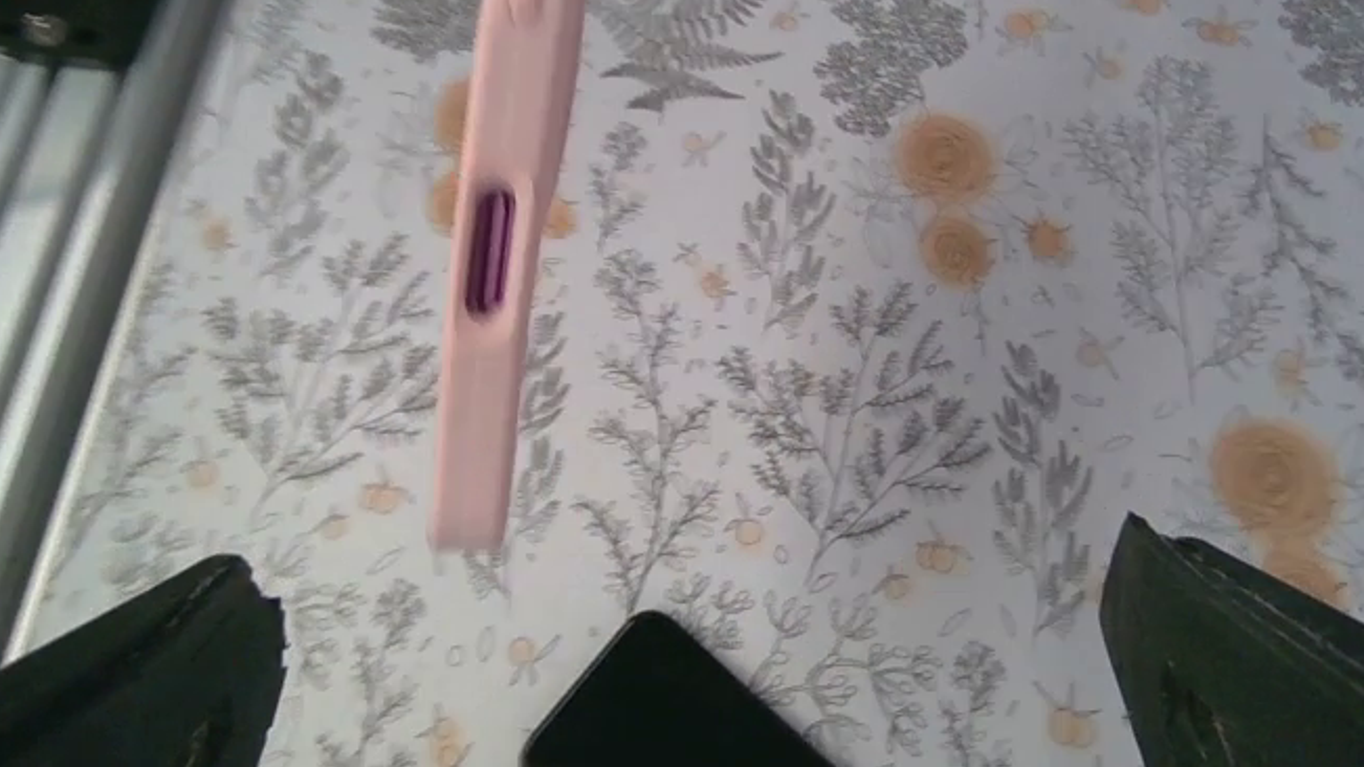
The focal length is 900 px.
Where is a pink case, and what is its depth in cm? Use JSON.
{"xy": [499, 166], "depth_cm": 12.0}
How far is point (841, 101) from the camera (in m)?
0.384
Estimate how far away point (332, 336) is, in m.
0.349
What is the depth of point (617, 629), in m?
0.313
